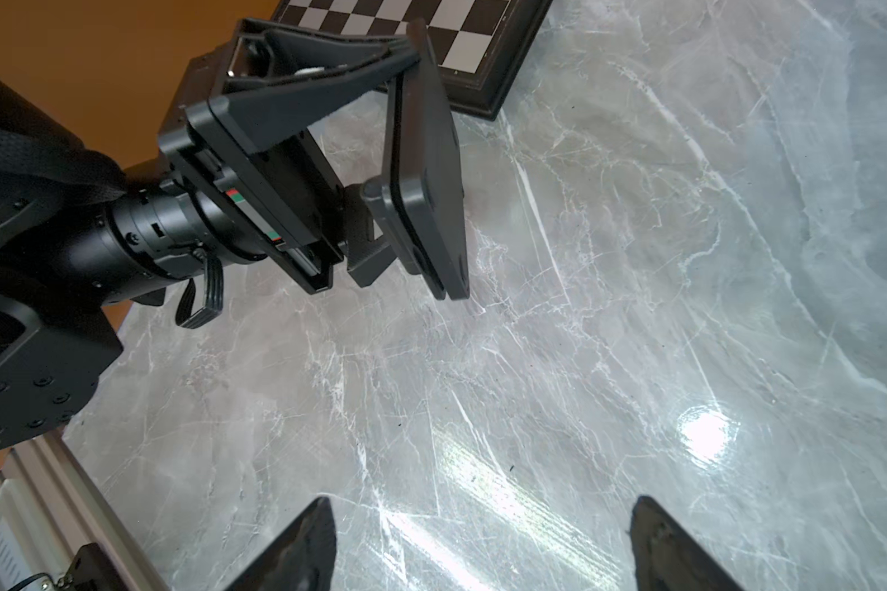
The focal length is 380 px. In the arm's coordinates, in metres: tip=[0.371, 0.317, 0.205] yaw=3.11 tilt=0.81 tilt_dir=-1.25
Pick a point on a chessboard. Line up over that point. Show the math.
Chessboard: at (481, 13)
Where the gripper would land: (575, 455)
Offset right in the picture ≈ -0.057 m
Offset up in the picture ≈ 0.350 m
Picture right, in the arm's axes = (cos(yaw), sin(yaw)) = (cos(3.11), sin(3.11)) = (-1.000, 0.032)
Picture up, in the arm's axes = (-sin(yaw), cos(yaw)) = (-0.032, -1.000)
Move = offset right × picture right + offset up × picture up = -0.057 × (-1.000, 0.032) + 0.350 × (-0.032, -1.000) = (0.046, -0.352) m
New position = tip + move = (0.371, 0.317) + (0.046, -0.352) = (0.417, -0.035) m
Distance to move = √(0.046² + (-0.352)²) = 0.355 m
Lined up to begin with (within 0.02 m)? 0.355 ≥ 0.02, so no
